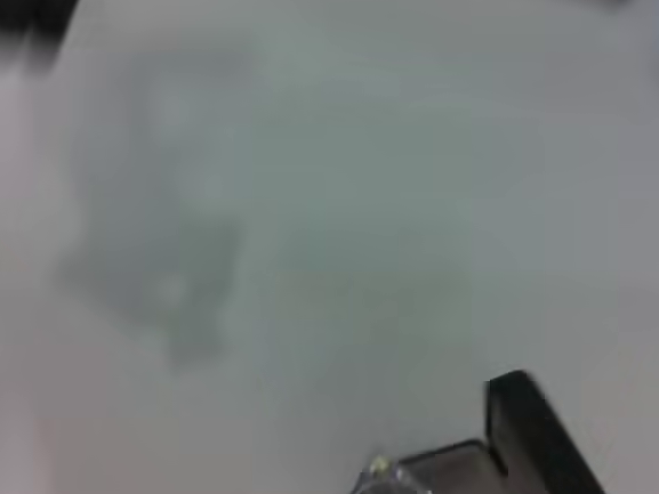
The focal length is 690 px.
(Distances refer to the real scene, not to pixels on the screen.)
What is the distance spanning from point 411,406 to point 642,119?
332 mm

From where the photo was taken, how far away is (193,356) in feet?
1.00

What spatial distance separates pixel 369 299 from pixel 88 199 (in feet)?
0.48

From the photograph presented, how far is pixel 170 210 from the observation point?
0.35 meters

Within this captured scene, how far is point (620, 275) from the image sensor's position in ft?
1.36

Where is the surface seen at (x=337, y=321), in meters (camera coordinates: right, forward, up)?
(0.004, 0.338, -0.036)

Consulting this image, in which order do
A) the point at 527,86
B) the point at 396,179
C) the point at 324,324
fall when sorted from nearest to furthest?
the point at 324,324 < the point at 396,179 < the point at 527,86

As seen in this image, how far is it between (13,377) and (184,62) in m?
0.21

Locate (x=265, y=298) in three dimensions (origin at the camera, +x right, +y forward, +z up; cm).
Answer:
(-3.1, 33.4, -2.5)

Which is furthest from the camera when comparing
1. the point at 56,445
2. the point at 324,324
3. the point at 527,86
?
the point at 527,86

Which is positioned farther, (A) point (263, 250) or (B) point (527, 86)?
(B) point (527, 86)

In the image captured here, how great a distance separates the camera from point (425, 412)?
1.051 ft

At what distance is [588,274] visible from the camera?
0.41 metres

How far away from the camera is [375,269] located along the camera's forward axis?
14.33 inches

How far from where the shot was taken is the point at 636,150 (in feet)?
1.64

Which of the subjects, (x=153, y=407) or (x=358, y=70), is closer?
(x=153, y=407)

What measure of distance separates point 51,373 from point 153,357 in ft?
0.13

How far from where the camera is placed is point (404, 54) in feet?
1.60

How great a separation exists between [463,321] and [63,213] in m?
0.20

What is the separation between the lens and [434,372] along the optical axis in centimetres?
33.5

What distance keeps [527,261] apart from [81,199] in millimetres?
244

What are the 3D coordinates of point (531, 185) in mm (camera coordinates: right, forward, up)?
(129, 444, 39)

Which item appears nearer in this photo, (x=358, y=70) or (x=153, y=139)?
(x=153, y=139)
